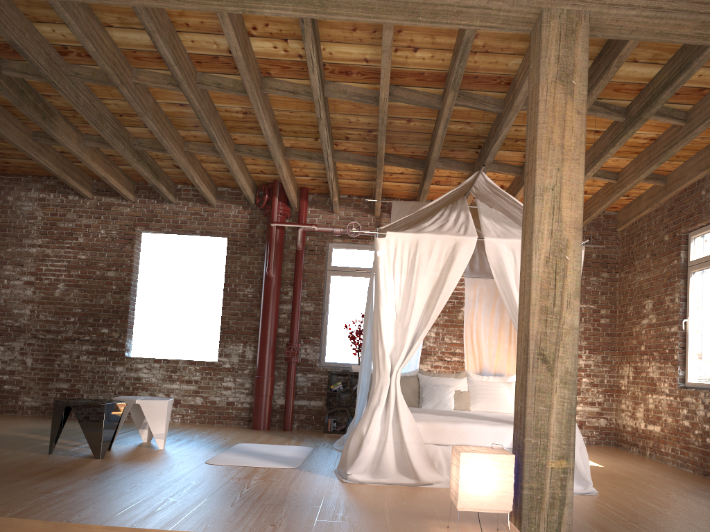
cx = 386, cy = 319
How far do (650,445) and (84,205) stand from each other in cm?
827

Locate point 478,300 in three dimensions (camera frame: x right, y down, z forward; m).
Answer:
(1.13, -0.23, 7.45)

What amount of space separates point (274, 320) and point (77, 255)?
9.80 ft

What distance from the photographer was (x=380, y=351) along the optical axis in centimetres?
513

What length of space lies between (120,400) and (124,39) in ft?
10.8

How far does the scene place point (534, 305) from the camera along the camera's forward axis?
3.48m

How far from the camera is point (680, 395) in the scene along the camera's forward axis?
6.89 metres

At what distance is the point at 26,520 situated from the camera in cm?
337

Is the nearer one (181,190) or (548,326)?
(548,326)

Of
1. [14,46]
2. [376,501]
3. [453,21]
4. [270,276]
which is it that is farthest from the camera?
[270,276]

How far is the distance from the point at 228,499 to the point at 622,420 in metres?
6.10

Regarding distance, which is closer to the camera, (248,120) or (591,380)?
(248,120)

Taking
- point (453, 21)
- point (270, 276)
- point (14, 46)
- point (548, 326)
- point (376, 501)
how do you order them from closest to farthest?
point (548, 326) → point (453, 21) → point (376, 501) → point (14, 46) → point (270, 276)

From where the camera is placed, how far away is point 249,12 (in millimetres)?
3844

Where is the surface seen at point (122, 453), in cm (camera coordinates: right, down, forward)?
(-246, 126, 573)

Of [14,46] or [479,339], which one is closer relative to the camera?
[14,46]

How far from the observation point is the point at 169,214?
872 cm

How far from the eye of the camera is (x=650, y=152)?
6586 mm

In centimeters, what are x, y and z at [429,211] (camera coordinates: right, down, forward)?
(40, -98, 559)

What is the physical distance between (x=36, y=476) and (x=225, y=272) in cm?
457

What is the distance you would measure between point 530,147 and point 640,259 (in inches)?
201

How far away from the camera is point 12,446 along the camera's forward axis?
19.0 feet

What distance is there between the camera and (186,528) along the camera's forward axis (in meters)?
3.36
